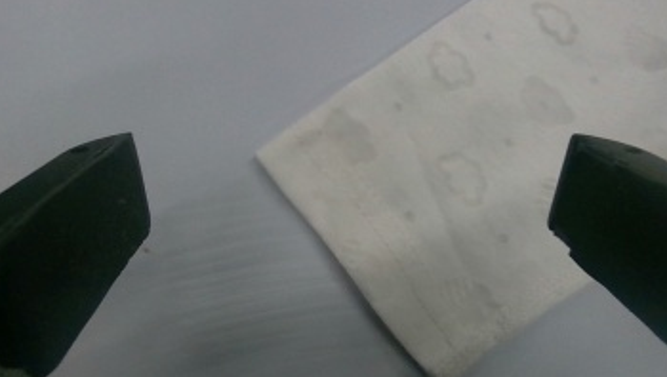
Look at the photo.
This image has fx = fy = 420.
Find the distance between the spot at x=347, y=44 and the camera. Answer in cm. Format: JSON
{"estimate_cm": 13.8}
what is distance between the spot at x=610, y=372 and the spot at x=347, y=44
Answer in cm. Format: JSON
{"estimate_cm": 13.0}
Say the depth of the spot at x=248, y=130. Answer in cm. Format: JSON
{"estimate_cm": 12.9}
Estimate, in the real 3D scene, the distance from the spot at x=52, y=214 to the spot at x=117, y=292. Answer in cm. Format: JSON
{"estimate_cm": 6.5}
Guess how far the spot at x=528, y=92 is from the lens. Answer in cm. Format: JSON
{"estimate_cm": 14.1}
